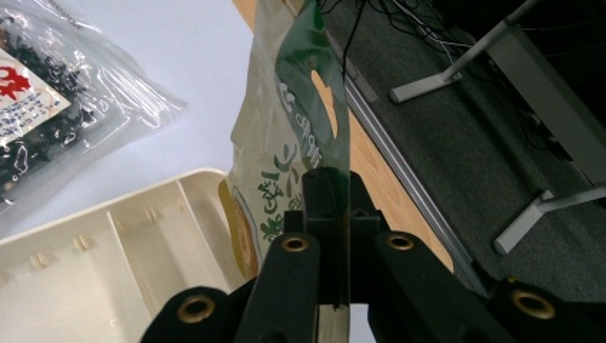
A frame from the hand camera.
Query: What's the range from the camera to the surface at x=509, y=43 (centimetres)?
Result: It's about 130.1 centimetres away.
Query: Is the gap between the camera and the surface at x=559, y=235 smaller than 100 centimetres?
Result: no
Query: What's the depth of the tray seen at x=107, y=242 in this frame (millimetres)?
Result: Close to 240 millimetres.
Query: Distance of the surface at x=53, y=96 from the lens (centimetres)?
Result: Its depth is about 25.5 centimetres.
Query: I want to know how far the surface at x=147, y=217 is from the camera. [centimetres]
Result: Estimated at 25.1 centimetres.
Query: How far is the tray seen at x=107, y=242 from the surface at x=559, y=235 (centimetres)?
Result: Roughly 190.8 centimetres in a straight line.
